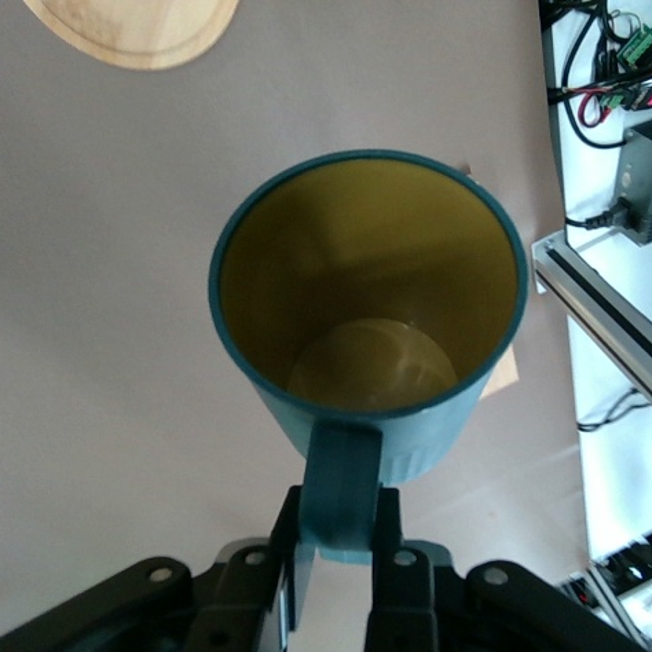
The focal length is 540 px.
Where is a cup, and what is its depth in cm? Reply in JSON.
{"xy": [369, 271], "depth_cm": 19.0}
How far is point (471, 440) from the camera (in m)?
0.826
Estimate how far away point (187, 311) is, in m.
0.499
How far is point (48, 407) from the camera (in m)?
0.517
